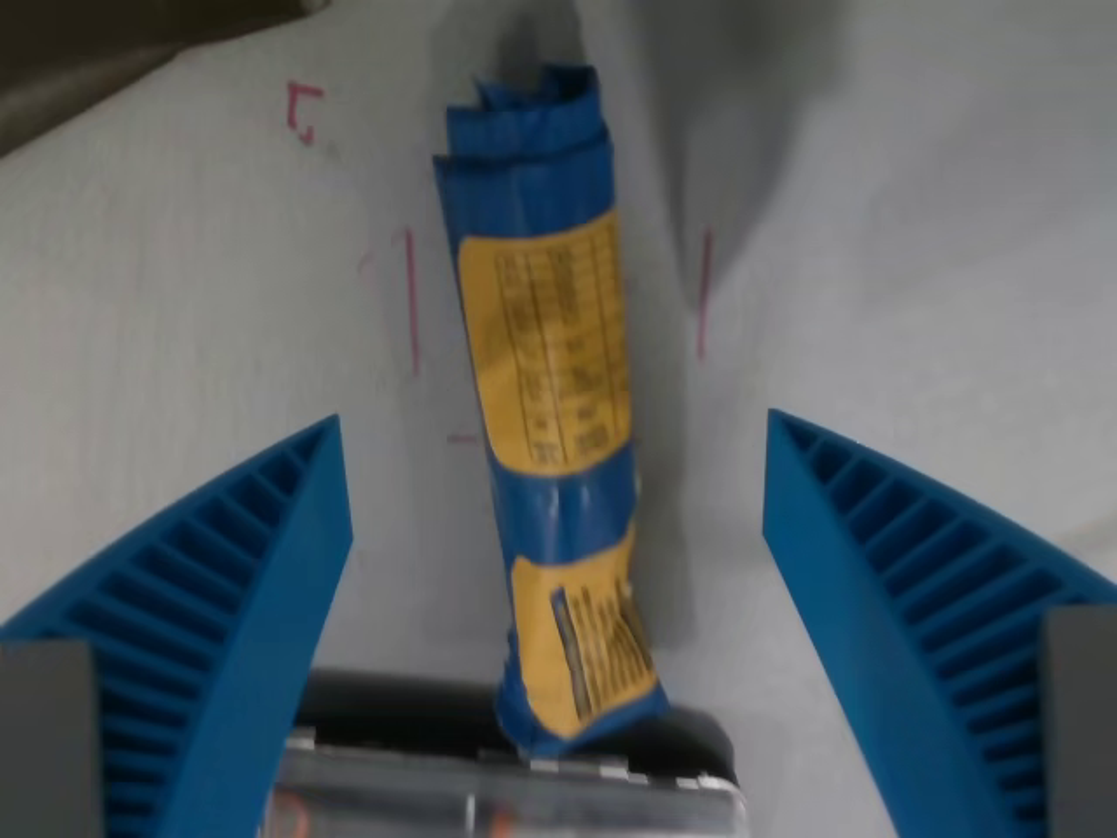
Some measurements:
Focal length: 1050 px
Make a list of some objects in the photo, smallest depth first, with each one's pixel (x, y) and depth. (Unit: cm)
dark brown object: [58, 58]; 20.9 cm
clear plastic container: [320, 791]; 26.7 cm

